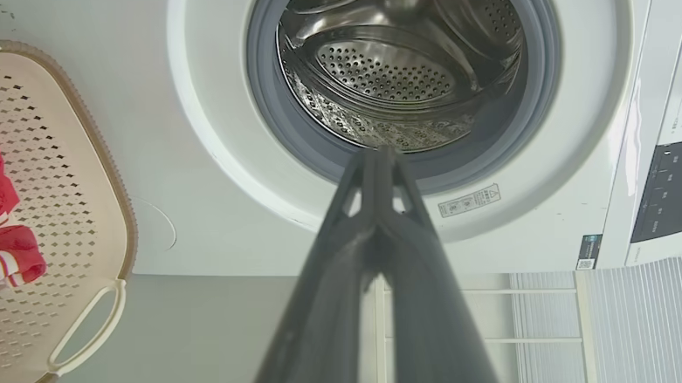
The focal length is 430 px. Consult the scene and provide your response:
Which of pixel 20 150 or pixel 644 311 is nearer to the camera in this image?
pixel 20 150

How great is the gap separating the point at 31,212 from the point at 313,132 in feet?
1.147

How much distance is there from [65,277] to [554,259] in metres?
0.609

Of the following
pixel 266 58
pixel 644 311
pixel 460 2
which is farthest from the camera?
pixel 644 311

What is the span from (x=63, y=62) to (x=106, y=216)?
0.617ft

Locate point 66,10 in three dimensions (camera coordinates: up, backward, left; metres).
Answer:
(0.193, -0.462, 0.294)

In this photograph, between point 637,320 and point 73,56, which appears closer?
point 73,56

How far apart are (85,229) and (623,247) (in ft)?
2.253

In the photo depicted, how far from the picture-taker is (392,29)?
2.644 ft

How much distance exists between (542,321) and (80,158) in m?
1.883

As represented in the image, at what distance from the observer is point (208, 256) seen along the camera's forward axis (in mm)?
682

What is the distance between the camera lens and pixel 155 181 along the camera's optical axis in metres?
0.600

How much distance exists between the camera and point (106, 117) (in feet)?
1.784

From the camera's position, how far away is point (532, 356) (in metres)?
1.849

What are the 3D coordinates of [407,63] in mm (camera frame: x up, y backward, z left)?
(260, -847, -131)

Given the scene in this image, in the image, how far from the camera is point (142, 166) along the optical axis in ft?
1.920

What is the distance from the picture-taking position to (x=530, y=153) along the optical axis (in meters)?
0.501

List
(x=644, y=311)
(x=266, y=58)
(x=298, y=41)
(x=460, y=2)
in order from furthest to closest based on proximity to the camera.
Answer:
(x=644, y=311) → (x=298, y=41) → (x=460, y=2) → (x=266, y=58)

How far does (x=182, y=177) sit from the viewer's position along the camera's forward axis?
58.7 cm

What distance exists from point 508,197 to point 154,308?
25.80 inches

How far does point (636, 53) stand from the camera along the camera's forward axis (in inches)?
15.67

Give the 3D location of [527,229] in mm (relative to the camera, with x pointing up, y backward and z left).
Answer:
(-50, -554, -241)
